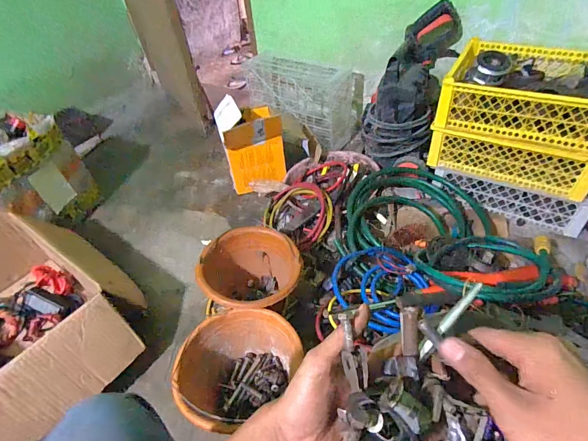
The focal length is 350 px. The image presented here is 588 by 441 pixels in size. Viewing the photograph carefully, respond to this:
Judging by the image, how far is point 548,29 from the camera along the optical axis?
3.096ft

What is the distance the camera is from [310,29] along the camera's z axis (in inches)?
50.08

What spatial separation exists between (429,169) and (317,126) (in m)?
0.47

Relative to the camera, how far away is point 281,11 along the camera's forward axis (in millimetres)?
1268

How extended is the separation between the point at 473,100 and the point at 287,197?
59.1 cm

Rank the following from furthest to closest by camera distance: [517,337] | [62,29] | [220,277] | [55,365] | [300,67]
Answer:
[62,29], [300,67], [220,277], [55,365], [517,337]

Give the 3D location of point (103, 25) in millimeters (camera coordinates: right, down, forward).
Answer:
(-915, -932, 1731)

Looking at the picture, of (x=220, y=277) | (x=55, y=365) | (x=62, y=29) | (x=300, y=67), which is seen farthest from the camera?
(x=62, y=29)

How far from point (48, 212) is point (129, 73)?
1.04 metres

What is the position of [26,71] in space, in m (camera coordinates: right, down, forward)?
(-1.172, -0.650, 1.577)

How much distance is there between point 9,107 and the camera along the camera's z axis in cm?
149.2

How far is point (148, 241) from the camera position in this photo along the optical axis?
46.15 inches

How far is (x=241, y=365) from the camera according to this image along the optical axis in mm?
808

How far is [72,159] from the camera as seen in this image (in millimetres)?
1161

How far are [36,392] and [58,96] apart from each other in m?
1.46

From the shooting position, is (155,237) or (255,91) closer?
(155,237)

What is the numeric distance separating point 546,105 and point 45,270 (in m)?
1.33

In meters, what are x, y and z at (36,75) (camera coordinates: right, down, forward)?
(-1.147, -0.647, 1.605)

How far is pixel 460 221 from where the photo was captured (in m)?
1.03

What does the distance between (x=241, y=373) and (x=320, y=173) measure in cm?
74.4

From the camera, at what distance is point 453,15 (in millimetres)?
1057

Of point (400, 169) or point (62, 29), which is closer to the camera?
point (400, 169)

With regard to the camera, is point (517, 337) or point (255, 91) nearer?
point (517, 337)
